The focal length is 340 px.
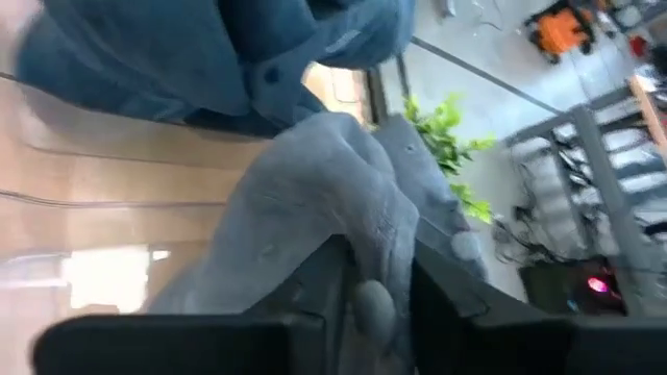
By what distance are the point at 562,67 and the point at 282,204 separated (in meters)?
4.804

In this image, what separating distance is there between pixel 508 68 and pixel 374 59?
3337 mm

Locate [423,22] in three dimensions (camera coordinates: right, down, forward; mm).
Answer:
(631, -1187, 2383)

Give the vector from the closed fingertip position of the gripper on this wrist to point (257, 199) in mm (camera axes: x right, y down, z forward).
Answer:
(-36, -15, 4)

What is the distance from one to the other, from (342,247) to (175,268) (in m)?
0.214

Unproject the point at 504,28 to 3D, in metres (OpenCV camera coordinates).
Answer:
(1.658, -1.567, 3.257)

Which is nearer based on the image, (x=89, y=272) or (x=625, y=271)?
(x=89, y=272)

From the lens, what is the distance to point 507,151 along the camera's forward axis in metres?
2.532

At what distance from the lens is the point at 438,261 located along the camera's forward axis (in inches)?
3.22

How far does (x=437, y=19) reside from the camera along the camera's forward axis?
2507mm

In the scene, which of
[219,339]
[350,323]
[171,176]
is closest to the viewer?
[219,339]

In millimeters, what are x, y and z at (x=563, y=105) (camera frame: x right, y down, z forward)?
(2423, -885, 3539)

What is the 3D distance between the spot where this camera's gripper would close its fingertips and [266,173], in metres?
0.041

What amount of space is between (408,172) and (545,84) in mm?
4019

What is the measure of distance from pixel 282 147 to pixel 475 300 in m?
0.072

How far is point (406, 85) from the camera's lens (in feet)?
6.673

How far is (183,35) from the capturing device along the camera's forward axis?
15.1cm

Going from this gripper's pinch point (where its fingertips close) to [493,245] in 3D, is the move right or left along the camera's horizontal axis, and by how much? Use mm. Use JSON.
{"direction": "right", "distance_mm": 955}

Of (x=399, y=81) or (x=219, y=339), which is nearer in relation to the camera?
(x=219, y=339)

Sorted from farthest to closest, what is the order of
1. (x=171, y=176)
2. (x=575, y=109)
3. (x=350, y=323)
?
(x=575, y=109) → (x=171, y=176) → (x=350, y=323)

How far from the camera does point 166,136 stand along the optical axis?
28.6cm

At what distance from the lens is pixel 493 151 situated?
2.409 m

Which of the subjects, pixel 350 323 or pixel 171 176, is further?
pixel 171 176

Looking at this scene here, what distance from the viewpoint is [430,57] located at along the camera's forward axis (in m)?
2.299

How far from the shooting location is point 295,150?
10.6 centimetres

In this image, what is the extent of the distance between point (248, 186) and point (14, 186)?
0.210 m

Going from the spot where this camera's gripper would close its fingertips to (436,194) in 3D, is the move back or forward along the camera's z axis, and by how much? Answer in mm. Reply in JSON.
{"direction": "forward", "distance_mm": 65}
